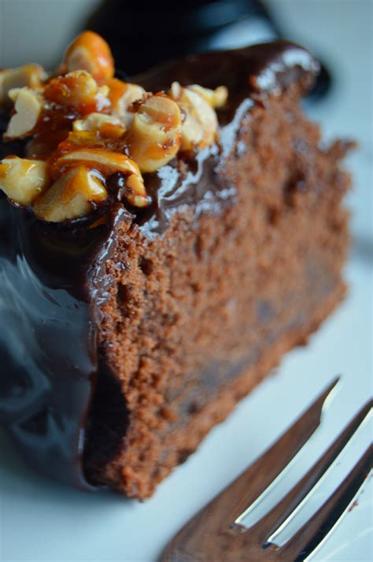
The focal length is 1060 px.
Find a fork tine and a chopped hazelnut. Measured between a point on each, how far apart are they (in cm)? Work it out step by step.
Fork tine: at (327, 513), depth ≈ 17.8 cm
Chopped hazelnut: at (109, 168), depth ≈ 16.7 cm
Difference across the image ≈ 6.7 cm
Depth difference = 17.8 - 16.7 = 1.1 cm
Distance = √(difference across the image² + depth difference²) = √(6.7² + 1.1²) = 6.8 cm
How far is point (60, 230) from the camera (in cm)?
16.8
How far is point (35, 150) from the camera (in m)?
0.176
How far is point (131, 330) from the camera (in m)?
0.179
